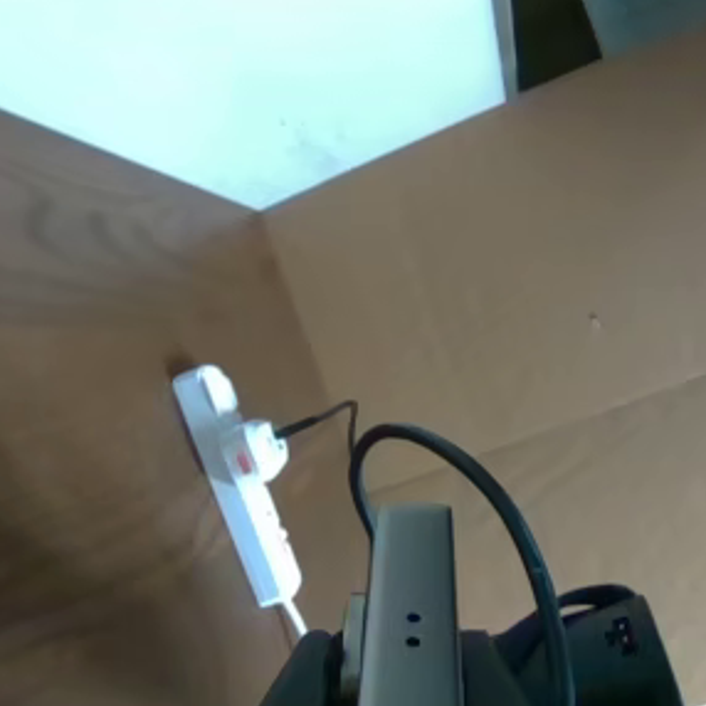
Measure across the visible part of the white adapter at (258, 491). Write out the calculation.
Real size ≈ 20.7 cm
Edge pixels: (208, 366), (298, 590)
Size in the image = sqrt((298 - 208)^2 + (590 - 366)^2) = 241 px
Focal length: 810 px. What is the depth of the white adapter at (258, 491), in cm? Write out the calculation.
Distance from the camera = focal length * real size / size in the image = 810 * 20.7 / 241 = 69.6 cm
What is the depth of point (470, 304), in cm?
103.4
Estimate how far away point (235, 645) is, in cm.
60.6
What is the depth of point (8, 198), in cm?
52.9
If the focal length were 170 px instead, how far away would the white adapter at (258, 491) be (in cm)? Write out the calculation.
Distance from the camera = focal length * real size / size in the image = 170 * 20.7 / 241 = 14.6 cm
